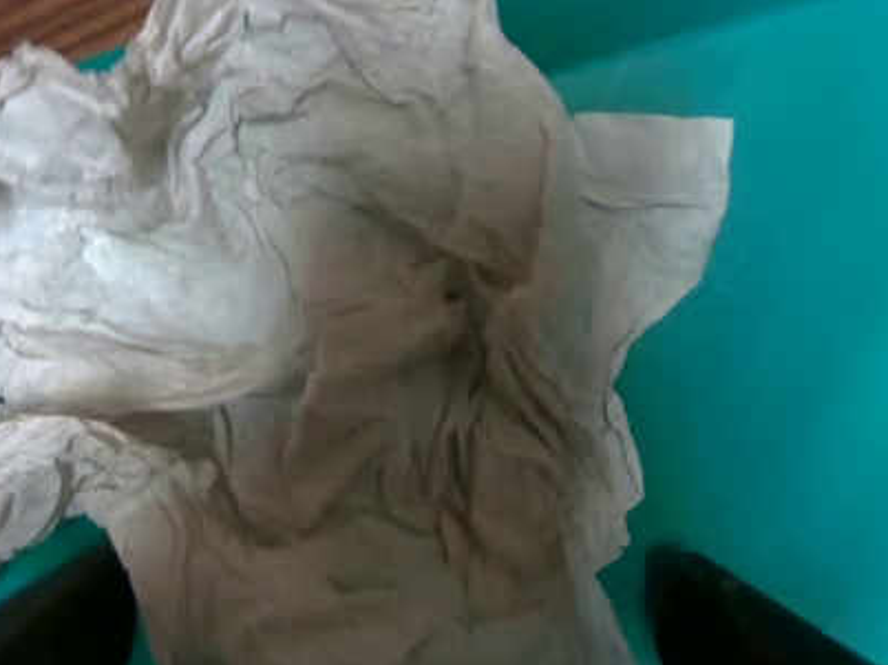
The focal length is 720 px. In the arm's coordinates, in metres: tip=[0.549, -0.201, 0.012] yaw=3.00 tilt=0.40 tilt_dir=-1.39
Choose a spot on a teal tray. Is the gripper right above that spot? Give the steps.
Teal tray: pixel (862, 389)
Spot straight below the gripper: (392, 581)
Offset right in the picture ≈ 0.062 m
Offset up in the picture ≈ 0.027 m
Picture right, in the arm's axes = (cos(yaw), sin(yaw)) = (cos(3.00), sin(3.00)) = (-0.990, 0.141)
Picture up, in the arm's axes = (-sin(yaw), cos(yaw)) = (-0.141, -0.990)
Move = offset right × picture right + offset up × picture up = 0.062 × (-0.990, 0.141) + 0.027 × (-0.141, -0.990) = (-0.065, -0.018) m
New position = tip + move = (0.549, -0.201) + (-0.065, -0.018) = (0.484, -0.219) m
Length of the move = √((-0.065)² + (-0.018)²) = 0.067 m
Lined up (within 0.02 m)? 0.067 ≥ 0.02, so no
